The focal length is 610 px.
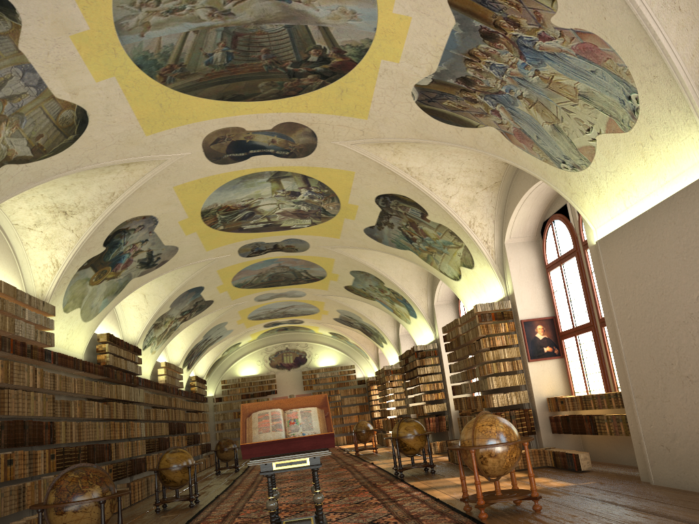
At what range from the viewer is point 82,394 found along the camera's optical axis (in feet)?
48.5

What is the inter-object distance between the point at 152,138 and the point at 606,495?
9.95m

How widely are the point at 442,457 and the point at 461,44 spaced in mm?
13872

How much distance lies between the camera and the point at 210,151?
12.9 m

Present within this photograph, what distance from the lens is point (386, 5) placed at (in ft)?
28.4

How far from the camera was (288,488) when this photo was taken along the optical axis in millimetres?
15508

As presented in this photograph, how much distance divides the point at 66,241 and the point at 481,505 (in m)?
10.4

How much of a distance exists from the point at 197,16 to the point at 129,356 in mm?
13343

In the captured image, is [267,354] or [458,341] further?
[267,354]

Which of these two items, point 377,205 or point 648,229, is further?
point 377,205

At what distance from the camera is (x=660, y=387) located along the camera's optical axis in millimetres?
8978

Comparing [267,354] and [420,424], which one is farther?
[267,354]

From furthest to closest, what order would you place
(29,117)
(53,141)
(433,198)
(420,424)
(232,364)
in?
(232,364), (420,424), (433,198), (53,141), (29,117)

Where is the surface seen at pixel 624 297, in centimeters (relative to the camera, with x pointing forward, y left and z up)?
(968, -440, -37)

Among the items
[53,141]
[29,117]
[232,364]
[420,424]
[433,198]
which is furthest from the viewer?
[232,364]

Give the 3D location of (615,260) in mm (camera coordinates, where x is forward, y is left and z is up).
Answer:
(9833, -4320, 213)

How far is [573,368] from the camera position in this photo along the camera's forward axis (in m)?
13.8

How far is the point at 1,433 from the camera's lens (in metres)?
10.6

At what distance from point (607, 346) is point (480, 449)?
4989mm

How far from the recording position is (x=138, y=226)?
14.9 m

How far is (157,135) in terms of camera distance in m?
11.5

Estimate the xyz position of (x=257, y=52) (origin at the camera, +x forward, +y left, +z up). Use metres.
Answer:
(9.81, 1.49, 3.59)

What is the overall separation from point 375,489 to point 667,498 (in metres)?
6.33
